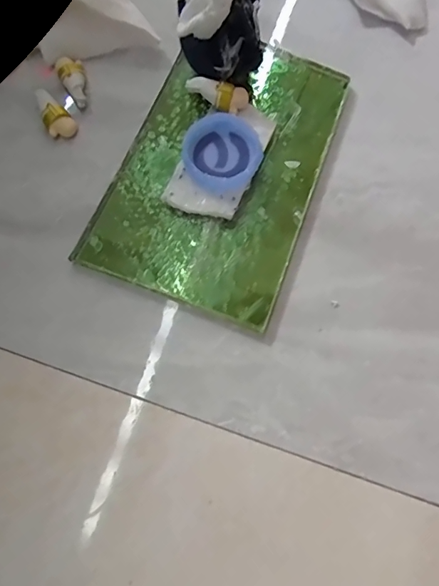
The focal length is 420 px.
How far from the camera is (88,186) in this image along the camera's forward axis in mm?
152

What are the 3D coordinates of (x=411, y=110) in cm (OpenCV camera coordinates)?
(7.3, -6.9, 15.9)

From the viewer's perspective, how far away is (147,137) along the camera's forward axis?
0.151m

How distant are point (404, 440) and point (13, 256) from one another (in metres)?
0.143

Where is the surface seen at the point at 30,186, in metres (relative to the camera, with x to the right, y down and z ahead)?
(-0.068, -0.038, 0.152)

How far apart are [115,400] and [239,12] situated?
0.131 metres

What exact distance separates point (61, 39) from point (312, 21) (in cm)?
9.8

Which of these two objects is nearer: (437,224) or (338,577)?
(338,577)

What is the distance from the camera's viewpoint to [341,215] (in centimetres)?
14.9

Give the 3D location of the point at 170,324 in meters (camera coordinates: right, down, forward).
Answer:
(-0.016, 0.011, 0.140)

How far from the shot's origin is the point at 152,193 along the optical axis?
0.477 ft

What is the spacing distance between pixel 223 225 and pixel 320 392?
0.209 feet

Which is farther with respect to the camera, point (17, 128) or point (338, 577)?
point (17, 128)

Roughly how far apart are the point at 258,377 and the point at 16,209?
103 mm

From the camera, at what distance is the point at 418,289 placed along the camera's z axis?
143 mm

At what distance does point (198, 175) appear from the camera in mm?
144

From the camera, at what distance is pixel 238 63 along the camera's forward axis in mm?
144

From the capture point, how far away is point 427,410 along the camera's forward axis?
134 mm

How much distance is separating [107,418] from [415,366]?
0.330 feet

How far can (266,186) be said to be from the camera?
0.480 feet
